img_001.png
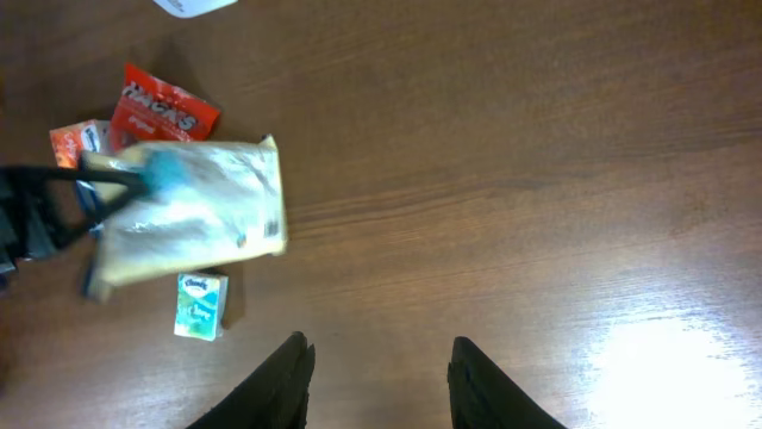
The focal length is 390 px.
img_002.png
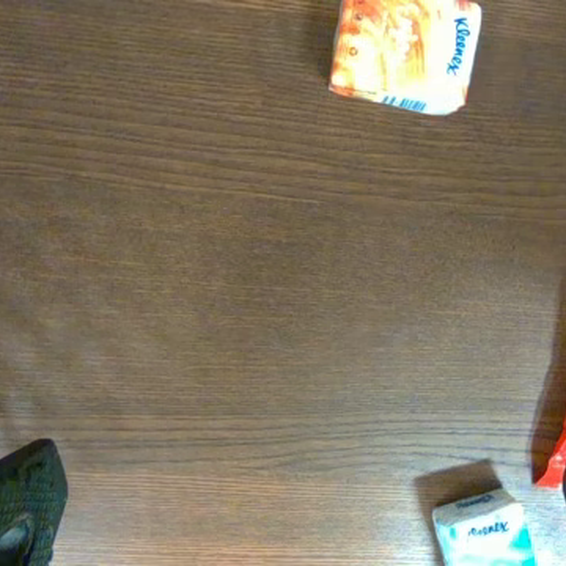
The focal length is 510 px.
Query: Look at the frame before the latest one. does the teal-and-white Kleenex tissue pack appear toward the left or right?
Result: left
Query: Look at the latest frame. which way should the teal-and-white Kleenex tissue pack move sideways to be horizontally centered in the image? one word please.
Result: left
